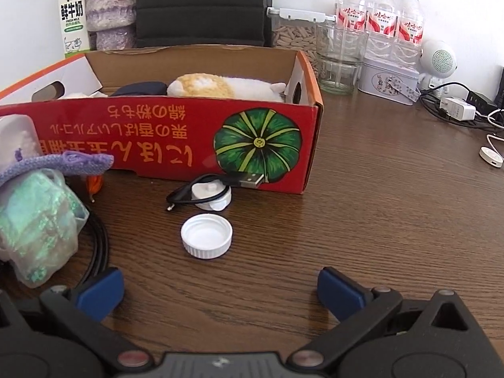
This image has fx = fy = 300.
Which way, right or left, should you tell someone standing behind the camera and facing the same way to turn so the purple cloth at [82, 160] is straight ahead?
left

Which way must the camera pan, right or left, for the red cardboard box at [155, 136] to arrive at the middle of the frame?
left

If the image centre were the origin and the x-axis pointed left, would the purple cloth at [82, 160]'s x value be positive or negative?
positive

